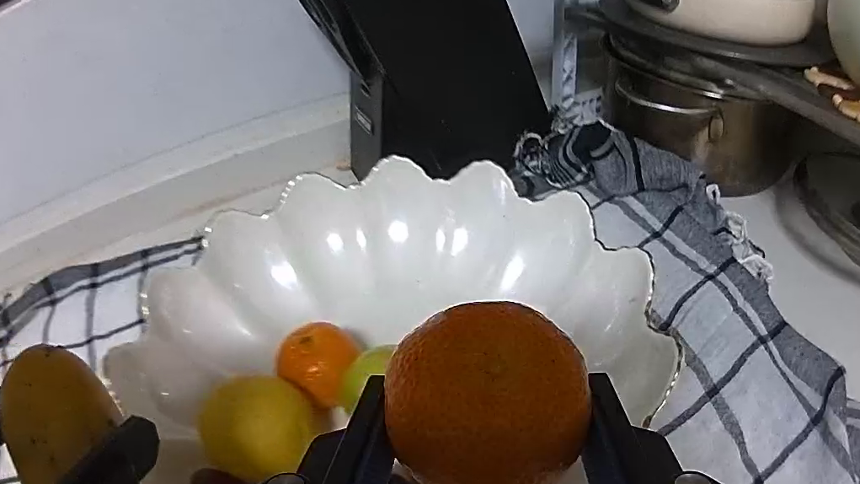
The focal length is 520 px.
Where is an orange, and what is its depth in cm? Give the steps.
Location: (486, 388)
Opposite edges: (385, 405), (590, 405)
Size in the image = 590 - 385 = 205 px
Real size ~ 4.1 cm
Depth = focal length * real size / size in the image = 520 * 4.1 / 205 = 10.4 cm
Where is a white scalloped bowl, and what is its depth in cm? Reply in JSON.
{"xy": [378, 255], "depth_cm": 34.0}
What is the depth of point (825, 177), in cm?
35.8
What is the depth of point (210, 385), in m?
0.266
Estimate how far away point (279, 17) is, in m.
0.394
